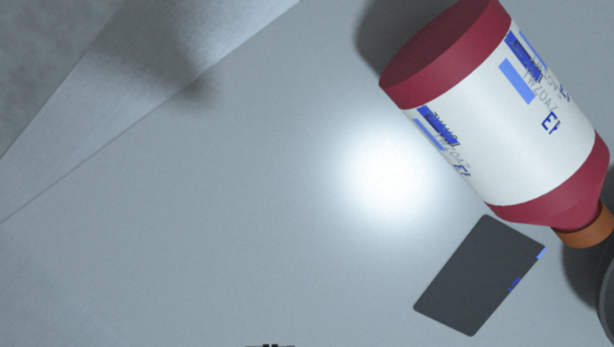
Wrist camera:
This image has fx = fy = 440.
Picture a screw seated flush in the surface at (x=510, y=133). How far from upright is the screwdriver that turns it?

~10 deg

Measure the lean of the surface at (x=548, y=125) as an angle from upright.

~71 deg

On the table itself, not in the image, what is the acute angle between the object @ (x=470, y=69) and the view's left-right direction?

~46 deg

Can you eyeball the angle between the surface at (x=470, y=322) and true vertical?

~90 deg

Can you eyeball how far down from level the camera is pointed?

~70 deg

